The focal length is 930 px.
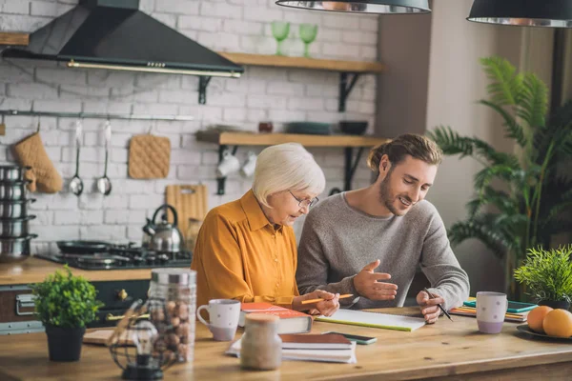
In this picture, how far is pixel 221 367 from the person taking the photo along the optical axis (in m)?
2.27

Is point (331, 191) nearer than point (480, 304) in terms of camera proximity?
No

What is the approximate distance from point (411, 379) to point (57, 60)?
2.64m

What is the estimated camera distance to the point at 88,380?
210 cm

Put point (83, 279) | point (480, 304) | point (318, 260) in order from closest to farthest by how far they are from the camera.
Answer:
point (83, 279), point (480, 304), point (318, 260)

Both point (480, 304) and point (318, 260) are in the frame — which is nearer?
point (480, 304)

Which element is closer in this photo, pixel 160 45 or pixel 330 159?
pixel 160 45

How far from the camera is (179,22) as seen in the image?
5.03 meters

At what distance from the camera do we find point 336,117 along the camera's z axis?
5.57 meters

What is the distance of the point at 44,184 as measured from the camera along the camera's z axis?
468cm

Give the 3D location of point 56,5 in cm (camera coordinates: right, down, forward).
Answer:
(-116, -94, 470)

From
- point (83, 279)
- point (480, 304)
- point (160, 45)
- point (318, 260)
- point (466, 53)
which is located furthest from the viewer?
point (466, 53)

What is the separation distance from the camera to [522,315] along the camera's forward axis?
318 cm

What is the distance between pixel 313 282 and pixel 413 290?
1.88m

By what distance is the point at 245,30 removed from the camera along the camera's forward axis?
521 centimetres

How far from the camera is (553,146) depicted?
204 inches

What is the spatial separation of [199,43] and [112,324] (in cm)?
169

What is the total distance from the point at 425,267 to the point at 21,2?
245 centimetres

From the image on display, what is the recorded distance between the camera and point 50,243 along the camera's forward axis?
475cm

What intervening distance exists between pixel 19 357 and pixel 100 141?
2.67 metres

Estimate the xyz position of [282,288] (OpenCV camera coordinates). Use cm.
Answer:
(-1, 34, 321)

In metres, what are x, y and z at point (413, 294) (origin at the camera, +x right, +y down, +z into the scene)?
(0.71, 0.59, 5.23)

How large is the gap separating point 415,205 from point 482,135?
6.85 ft
